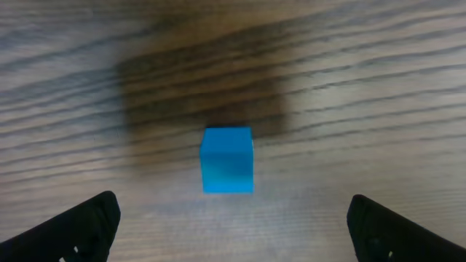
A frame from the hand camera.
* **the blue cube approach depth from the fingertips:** 2.3 centimeters.
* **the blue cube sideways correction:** Left by 0.3 centimeters.
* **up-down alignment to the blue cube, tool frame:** Up by 1.1 centimeters.
